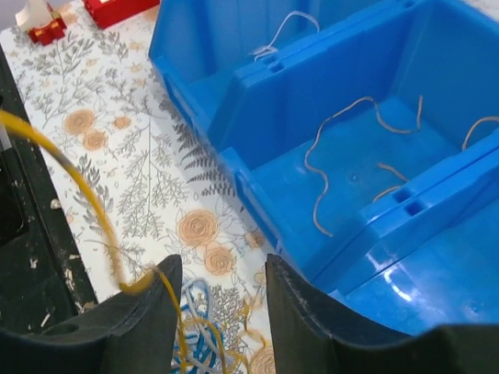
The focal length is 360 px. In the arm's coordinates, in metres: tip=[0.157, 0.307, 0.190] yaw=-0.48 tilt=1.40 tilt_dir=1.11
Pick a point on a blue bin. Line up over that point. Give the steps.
Blue bin: pixel (439, 261)
Spot straight below the gripper: (248, 344)
Error right in the image ≈ 0.168 m
Error up in the image ≈ 0.066 m
Image right, in the arm's axes = (cos(yaw), sin(yaw)) = (cos(-0.48), sin(-0.48)) = (0.887, -0.462)
Image up, in the arm's axes = (-sin(yaw), cos(yaw)) = (0.462, 0.887)
Move = error right × image right + error up × image up = 0.168 × (0.887, -0.462) + 0.066 × (0.462, 0.887) = (0.180, -0.019) m
Goal = tip + move = (0.157, 0.307) + (0.180, -0.019) = (0.337, 0.288) m
Length of the move = √(0.180² + (-0.019)²) = 0.181 m
Lined up before moving (within 0.02 m)? 0.181 ≥ 0.02, so no
